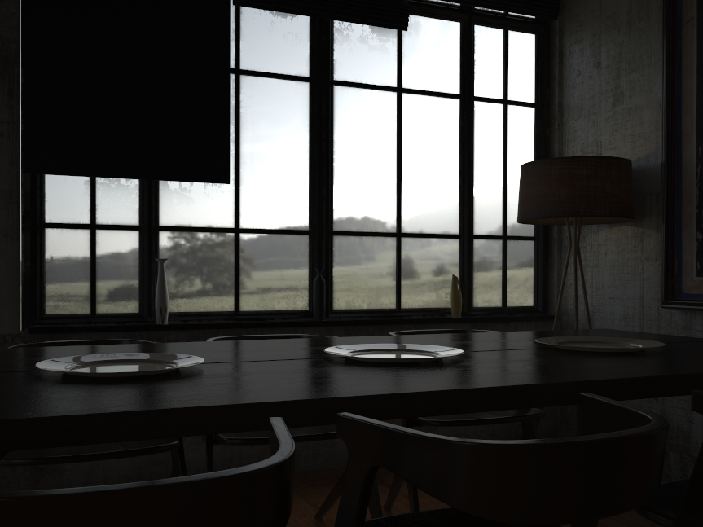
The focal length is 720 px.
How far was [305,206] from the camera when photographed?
4909 mm

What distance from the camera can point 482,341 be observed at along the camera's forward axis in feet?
11.1

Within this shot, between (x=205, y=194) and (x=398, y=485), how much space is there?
85.8 inches

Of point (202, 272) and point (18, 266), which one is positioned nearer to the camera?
point (18, 266)

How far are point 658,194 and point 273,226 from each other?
2.54m

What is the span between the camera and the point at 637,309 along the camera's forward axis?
494cm

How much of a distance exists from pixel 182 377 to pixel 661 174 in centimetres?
359

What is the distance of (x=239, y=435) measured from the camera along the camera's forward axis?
10.3ft

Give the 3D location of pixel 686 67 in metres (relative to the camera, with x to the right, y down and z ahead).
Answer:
(2.06, -1.21, 4.54)

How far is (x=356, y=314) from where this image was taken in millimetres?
5035

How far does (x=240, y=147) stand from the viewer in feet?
15.5

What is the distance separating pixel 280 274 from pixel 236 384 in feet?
9.25

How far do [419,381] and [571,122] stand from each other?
402 cm

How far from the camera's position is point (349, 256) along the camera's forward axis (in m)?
5.04

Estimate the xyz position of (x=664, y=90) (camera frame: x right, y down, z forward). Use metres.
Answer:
(1.96, -1.08, 4.61)

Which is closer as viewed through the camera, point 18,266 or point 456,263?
point 18,266

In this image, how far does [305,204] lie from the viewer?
193 inches

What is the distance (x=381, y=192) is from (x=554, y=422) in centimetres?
225

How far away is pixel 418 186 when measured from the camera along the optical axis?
17.3ft

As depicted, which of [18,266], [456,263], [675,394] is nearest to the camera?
[675,394]

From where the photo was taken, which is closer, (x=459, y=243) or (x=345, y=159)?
(x=345, y=159)

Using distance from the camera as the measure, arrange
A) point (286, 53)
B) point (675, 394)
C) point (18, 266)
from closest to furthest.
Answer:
point (675, 394) → point (18, 266) → point (286, 53)

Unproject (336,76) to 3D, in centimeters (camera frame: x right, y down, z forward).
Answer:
(-11, -129, 502)
